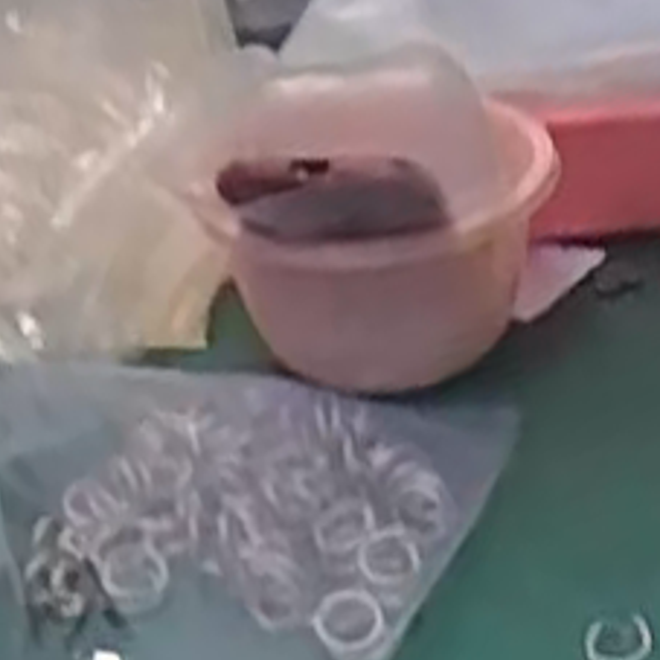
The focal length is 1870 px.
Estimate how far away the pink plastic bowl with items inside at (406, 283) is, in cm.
73.8
